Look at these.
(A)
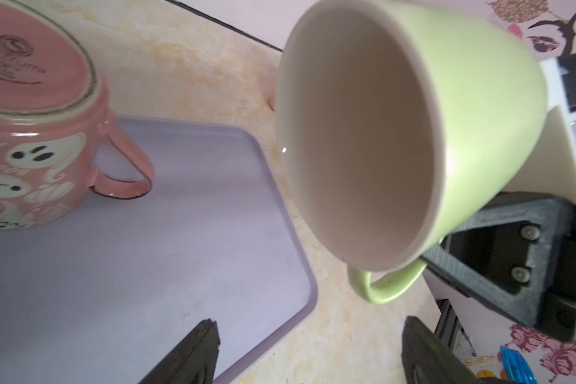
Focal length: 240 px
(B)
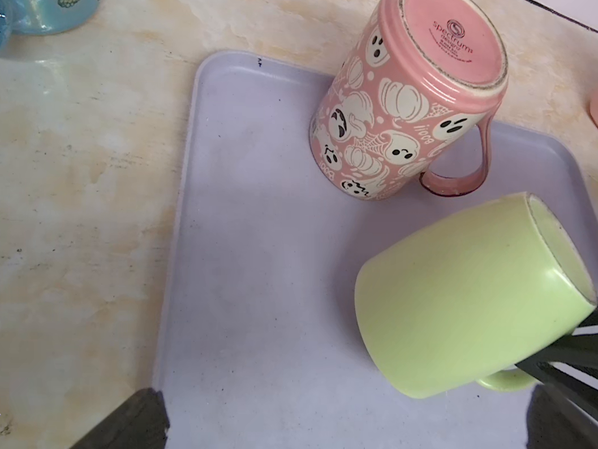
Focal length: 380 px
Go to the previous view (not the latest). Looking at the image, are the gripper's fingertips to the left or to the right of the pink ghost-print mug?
right

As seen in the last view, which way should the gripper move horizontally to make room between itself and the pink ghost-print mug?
left

